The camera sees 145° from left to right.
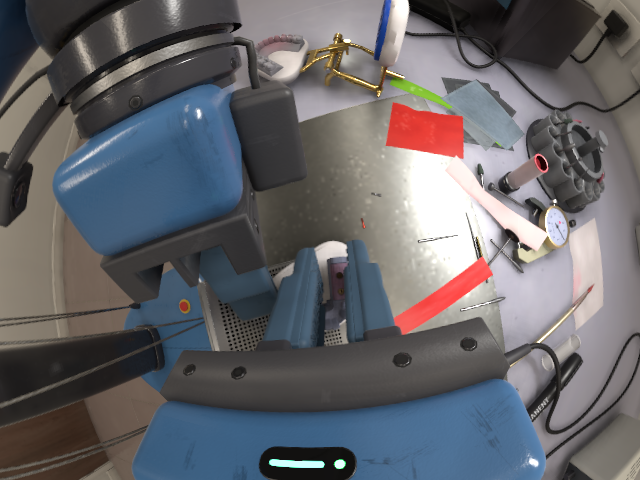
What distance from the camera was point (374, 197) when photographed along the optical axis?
0.196 meters

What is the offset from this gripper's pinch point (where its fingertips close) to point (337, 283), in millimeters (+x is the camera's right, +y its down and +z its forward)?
(3, 14, 13)

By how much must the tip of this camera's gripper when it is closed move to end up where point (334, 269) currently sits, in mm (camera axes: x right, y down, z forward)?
(1, 5, 15)

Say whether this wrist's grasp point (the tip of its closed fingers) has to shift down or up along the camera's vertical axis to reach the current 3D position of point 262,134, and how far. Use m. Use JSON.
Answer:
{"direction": "up", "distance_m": 0.049}

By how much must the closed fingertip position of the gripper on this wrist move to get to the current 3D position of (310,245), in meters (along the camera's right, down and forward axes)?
(-0.016, -0.010, 0.042)

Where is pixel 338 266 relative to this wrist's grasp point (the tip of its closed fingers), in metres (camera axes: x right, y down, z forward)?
(0.004, 0.003, 0.015)

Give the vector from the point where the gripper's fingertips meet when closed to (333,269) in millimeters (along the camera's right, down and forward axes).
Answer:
(0, 5, 15)

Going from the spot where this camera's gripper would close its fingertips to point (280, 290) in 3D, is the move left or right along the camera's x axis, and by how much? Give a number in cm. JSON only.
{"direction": "left", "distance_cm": 2.7}

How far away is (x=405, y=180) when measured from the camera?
195 mm

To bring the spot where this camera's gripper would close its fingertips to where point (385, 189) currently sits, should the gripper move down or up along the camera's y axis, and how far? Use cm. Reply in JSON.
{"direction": "up", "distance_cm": 5.5}

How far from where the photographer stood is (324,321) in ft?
0.402

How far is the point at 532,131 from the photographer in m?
0.186

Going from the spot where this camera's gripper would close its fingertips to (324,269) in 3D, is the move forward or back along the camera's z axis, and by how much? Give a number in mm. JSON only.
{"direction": "forward", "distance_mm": 27}

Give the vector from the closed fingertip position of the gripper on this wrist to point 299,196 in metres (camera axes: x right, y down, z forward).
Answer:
(-0.025, -0.050, 0.049)

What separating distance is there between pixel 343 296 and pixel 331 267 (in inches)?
0.83

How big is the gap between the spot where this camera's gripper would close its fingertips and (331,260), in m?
0.017

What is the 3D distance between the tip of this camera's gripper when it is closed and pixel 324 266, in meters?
0.028

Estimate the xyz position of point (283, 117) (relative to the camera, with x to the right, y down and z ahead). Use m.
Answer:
(-0.012, -0.039, 0.074)

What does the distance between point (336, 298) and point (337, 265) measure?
0.022m
